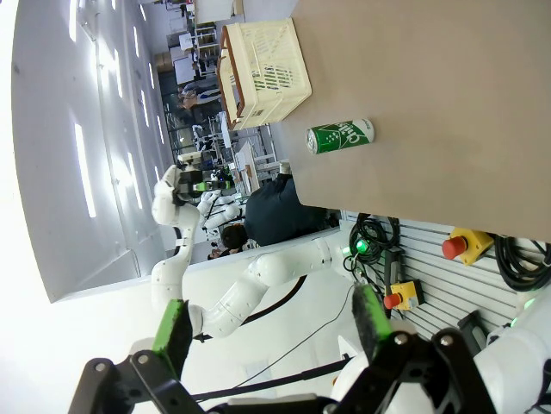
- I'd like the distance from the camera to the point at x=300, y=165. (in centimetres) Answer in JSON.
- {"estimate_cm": 110.9}
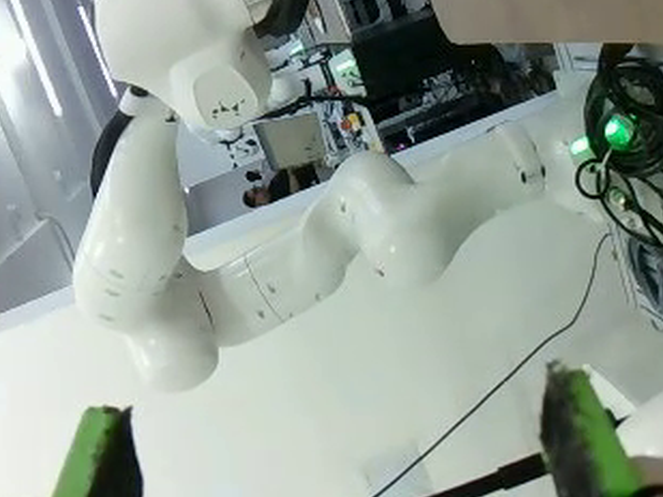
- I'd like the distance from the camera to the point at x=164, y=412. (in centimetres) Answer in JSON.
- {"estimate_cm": 204.8}
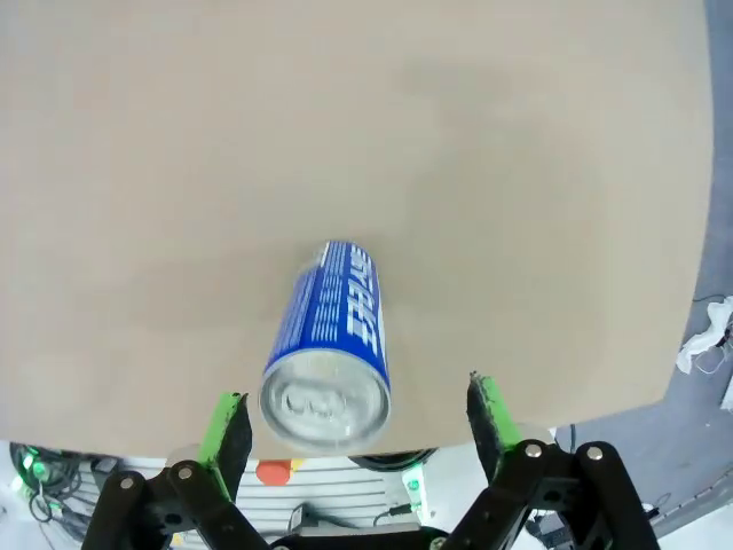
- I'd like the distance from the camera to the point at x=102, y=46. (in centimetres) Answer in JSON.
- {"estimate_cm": 20.6}
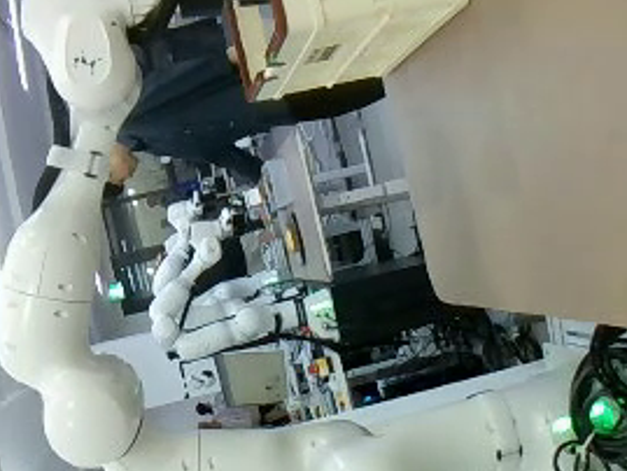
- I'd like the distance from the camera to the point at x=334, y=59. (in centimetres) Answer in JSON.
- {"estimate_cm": 102.1}
